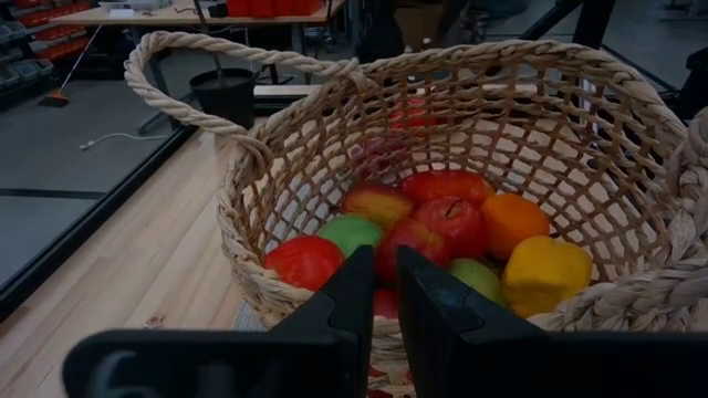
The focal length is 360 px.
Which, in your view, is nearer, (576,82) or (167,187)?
(576,82)

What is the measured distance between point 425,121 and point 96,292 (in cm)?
39.9

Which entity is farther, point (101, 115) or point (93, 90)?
point (93, 90)

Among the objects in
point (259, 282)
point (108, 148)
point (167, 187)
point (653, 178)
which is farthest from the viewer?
point (108, 148)

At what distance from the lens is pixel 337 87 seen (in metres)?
0.291

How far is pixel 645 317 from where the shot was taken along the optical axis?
0.489 feet

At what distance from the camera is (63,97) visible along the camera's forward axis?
3541 millimetres

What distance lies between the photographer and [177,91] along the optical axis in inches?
129.28

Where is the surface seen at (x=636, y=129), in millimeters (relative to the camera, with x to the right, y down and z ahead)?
(187, -49, 237)

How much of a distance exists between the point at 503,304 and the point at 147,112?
3.833 metres

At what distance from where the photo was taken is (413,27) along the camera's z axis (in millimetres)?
372

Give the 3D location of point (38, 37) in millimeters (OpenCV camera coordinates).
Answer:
(-3235, -1691, 3603)

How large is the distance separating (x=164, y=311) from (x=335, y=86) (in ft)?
0.937

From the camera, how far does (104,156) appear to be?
2713 mm

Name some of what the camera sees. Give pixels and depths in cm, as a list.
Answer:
- basket [465,166]: 38.5 cm

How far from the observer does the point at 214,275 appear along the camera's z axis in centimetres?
40.5

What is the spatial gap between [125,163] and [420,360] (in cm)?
307.5

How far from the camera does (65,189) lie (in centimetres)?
234.5
